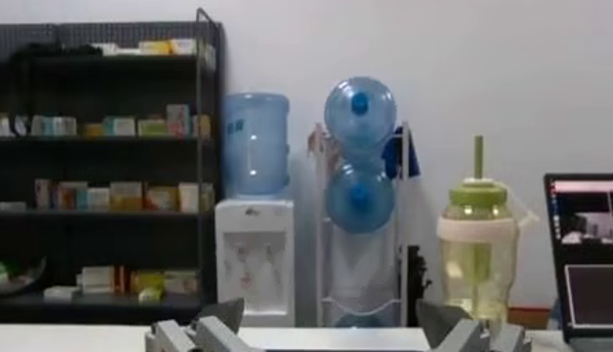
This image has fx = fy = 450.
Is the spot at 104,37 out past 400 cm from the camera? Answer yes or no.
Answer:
No.
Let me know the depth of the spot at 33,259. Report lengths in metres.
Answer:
2.105 m.
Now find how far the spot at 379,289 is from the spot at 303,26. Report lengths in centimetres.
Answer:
125.0 cm.
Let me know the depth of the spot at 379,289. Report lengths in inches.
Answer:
81.6 in.
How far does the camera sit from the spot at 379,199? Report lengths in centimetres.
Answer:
162.1 cm.
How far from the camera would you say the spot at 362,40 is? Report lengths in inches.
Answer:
80.3 in.
